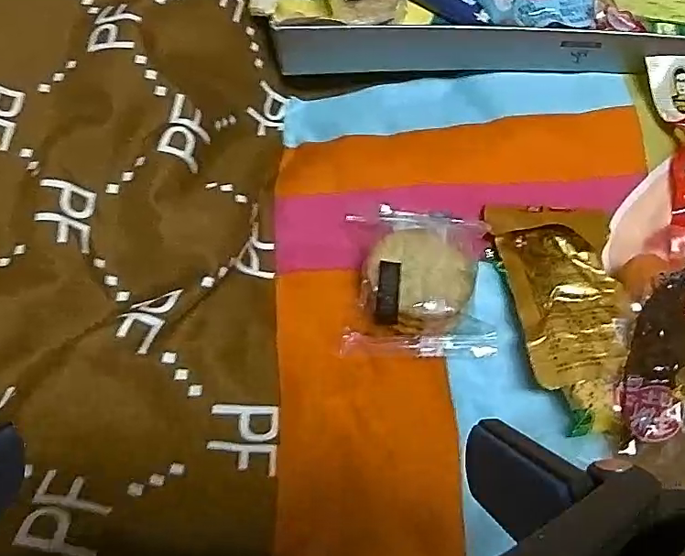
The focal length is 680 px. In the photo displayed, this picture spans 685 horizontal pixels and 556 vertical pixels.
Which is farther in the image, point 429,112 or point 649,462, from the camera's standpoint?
point 429,112

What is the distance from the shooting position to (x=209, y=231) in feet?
0.940

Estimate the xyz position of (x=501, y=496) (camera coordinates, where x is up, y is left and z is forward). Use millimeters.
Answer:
(-40, -30, 121)

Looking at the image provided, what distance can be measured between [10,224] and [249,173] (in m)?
0.116

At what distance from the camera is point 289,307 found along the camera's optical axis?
29.6 cm

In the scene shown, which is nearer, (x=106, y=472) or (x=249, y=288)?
(x=106, y=472)

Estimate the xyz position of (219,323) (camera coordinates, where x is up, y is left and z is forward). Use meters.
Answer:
(-0.019, 0.049, 0.272)

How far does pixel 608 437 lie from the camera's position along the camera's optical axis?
0.818ft

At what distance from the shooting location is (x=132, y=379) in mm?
243

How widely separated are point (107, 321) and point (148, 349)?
0.021 meters

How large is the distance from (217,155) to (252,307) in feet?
0.264

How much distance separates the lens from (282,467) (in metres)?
0.235

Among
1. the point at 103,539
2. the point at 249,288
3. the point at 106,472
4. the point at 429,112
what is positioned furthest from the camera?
the point at 429,112

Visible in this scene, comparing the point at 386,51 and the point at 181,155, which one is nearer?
the point at 181,155

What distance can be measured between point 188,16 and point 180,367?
0.569 feet

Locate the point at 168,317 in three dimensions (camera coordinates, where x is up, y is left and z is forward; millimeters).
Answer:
(-15, 66, 257)

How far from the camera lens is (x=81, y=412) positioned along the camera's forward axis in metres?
0.225

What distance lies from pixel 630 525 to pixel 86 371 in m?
0.205

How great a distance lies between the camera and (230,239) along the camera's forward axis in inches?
11.36

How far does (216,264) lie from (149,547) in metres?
0.121

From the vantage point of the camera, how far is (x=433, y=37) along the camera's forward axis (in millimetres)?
339

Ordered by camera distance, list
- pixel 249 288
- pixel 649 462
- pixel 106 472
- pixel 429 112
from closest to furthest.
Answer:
pixel 106 472 < pixel 649 462 < pixel 249 288 < pixel 429 112

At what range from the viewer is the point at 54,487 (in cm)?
19.6
